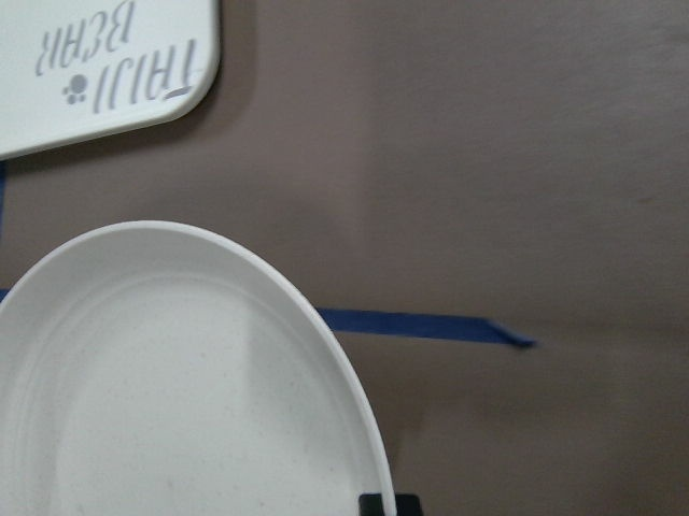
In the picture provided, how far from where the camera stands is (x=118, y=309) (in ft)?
0.67

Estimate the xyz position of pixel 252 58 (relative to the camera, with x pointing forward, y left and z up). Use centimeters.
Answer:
(25.3, 4.8, 10.1)

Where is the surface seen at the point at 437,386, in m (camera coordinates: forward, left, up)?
(0.203, -0.037, -0.053)

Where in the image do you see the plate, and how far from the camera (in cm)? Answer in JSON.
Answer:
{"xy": [163, 387], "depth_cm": 19.8}

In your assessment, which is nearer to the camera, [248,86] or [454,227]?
[454,227]

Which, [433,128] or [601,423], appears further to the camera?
[433,128]

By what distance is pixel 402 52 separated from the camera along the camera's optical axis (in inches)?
8.77

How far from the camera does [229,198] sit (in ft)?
0.82

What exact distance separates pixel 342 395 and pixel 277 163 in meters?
0.12

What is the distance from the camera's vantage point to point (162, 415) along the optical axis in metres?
0.20

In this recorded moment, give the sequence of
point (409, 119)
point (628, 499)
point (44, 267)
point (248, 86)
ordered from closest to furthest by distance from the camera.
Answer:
point (628, 499) → point (44, 267) → point (409, 119) → point (248, 86)

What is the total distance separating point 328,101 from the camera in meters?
0.23

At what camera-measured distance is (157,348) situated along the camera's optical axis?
0.653ft

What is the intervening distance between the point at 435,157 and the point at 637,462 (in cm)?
13.7

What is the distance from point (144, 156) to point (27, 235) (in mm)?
100

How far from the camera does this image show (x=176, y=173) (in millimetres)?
265

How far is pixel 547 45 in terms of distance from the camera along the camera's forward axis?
199 mm

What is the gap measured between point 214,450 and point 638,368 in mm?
157
